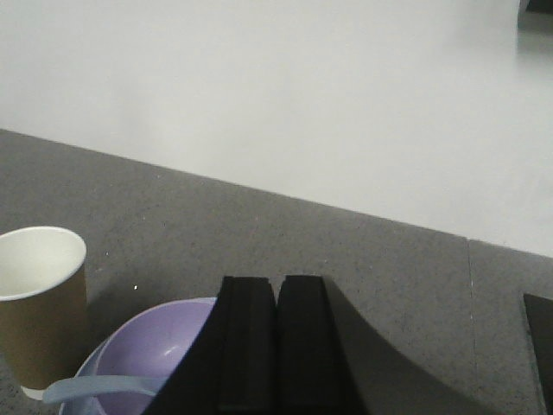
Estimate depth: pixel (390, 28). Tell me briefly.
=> I'd estimate 55 centimetres.
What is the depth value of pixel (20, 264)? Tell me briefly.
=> Somewhere near 38 centimetres.
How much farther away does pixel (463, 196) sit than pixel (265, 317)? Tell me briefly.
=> The gap is 52 centimetres.
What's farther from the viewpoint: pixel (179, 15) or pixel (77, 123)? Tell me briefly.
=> Probably pixel (77, 123).
